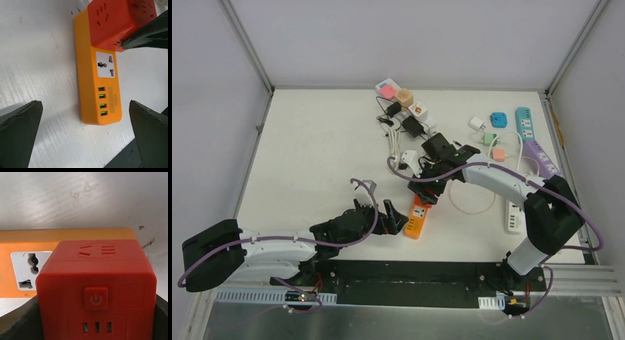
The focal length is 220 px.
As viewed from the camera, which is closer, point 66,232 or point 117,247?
point 117,247

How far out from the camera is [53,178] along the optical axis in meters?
0.181

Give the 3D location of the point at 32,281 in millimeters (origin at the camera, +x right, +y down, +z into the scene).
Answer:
(-40, 20, 175)

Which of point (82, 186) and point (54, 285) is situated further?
point (82, 186)

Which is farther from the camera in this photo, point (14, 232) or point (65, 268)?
point (14, 232)

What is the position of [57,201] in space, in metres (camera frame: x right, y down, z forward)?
(-0.022, -0.045, 0.187)

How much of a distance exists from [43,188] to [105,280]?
11.7 centimetres

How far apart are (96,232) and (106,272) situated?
8.7 centimetres

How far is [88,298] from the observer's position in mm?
100

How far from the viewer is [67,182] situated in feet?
0.593

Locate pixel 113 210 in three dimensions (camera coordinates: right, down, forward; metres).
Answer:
(0.024, -0.037, 0.183)

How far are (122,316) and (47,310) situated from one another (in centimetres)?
3.6

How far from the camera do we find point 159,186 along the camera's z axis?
0.171 meters

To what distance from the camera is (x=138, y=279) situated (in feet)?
0.318

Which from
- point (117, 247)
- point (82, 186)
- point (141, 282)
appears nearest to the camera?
point (141, 282)

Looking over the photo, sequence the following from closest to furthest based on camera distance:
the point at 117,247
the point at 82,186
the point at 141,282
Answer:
the point at 141,282 → the point at 117,247 → the point at 82,186

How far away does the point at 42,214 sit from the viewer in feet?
0.630

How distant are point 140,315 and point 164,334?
14mm

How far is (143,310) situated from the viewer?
0.101 metres

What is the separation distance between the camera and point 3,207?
0.195 meters

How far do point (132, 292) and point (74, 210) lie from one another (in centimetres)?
10.8

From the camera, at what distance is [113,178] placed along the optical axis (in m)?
0.175

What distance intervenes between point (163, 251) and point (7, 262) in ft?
0.421
